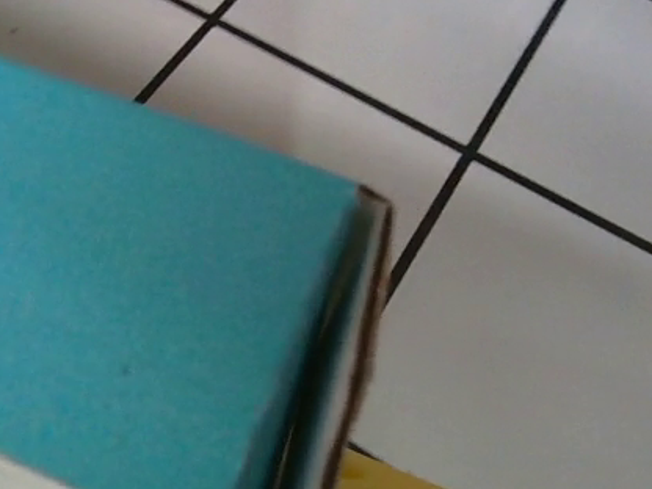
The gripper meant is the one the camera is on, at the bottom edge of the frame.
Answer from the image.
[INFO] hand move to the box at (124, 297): left: 0.9 cm, up: 5.2 cm and back: 3.3 cm
